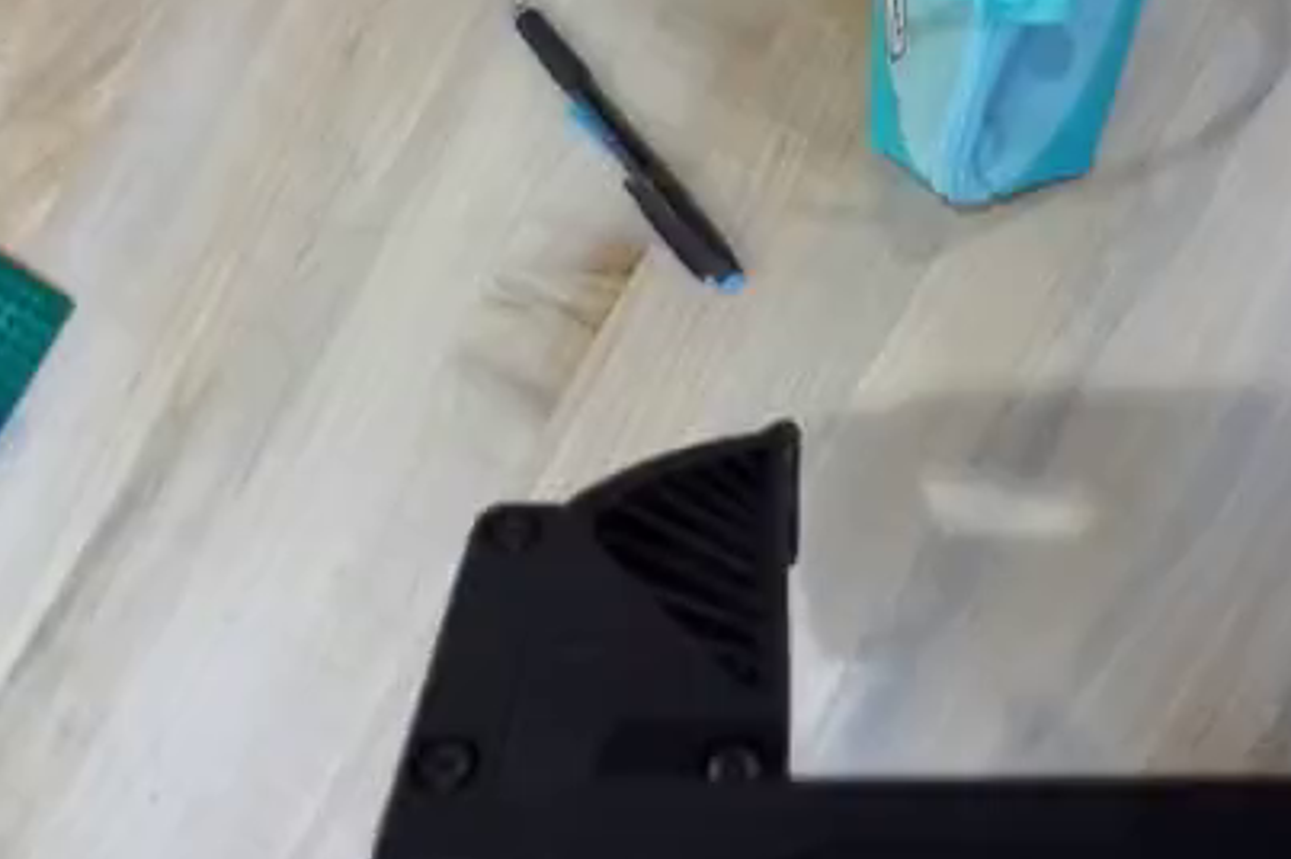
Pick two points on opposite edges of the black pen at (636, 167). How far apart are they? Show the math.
Real size ≈ 13.4 cm
Opposite edges: (513, 13), (735, 291)
Size in pixels = sqrt((735 - 513)^2 + (291 - 13)^2) = 356 px
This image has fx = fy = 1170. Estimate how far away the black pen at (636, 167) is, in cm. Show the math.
Depth = focal length * real size / size in pixels = 1170 * 13.4 / 356 = 44.0 cm
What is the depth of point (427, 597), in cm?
42.6
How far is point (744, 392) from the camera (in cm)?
41.2
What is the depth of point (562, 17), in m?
0.437
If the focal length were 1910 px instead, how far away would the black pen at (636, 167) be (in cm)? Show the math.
Depth = focal length * real size / size in pixels = 1910 * 13.4 / 356 = 71.9 cm
